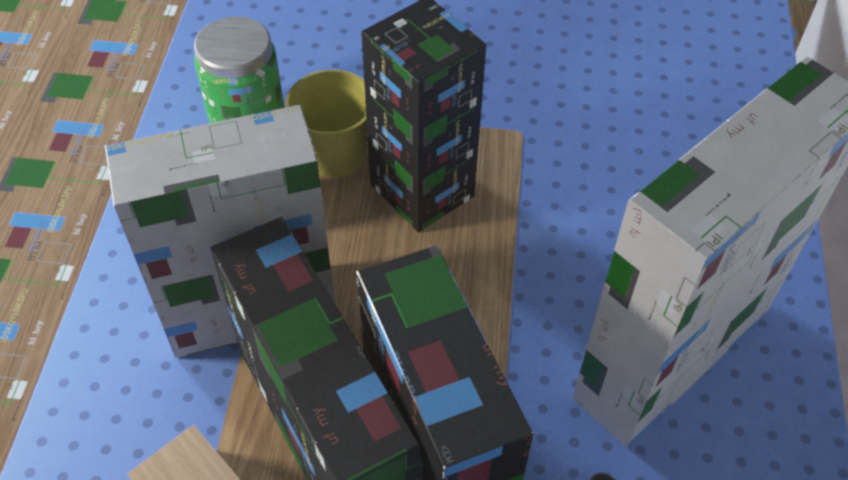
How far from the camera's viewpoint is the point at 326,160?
0.967 metres

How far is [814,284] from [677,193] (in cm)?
36.6

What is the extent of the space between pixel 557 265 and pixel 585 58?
284 millimetres

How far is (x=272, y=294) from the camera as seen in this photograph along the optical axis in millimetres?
716

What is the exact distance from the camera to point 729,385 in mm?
864

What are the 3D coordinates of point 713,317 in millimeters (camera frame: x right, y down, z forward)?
(216, 58, 737)

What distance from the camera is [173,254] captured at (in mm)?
758

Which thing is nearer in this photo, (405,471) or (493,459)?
(493,459)

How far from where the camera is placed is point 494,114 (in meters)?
1.050

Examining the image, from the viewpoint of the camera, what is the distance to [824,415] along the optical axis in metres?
0.847

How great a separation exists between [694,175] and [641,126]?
0.412m

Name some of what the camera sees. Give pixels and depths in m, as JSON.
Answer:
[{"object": "box", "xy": [712, 247], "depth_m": 0.607}]

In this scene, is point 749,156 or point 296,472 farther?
point 296,472

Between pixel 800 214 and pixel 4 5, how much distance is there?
2083mm

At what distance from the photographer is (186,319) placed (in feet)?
2.728

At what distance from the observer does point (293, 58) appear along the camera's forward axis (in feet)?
3.598

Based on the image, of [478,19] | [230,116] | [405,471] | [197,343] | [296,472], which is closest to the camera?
[405,471]

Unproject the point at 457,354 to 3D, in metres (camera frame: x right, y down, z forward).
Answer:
(0.022, 0.075, 0.651)
